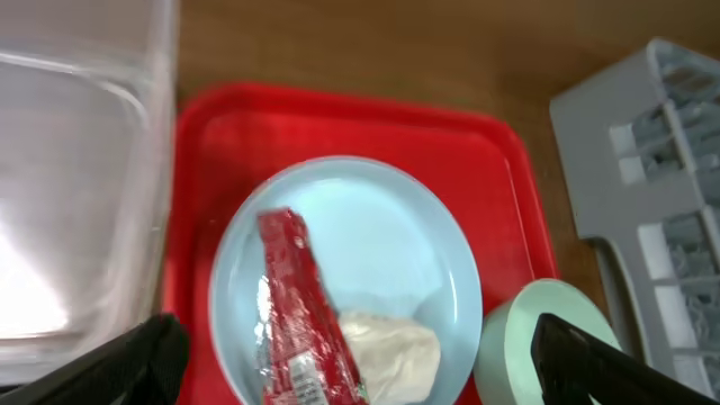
the depth at the surface at x=564, y=180?
Answer: Maybe 37.5 cm.
Say which is more distant from the camera: the wrapper at x=299, y=315 or the plate at x=383, y=235.
Answer: That's the plate.
closest to cam between the surface at x=79, y=144 and the surface at x=401, y=61?
Answer: The surface at x=79, y=144 is nearer.
Distance of the surface at x=143, y=124 from the lens?
Answer: The depth is 23.4 cm.
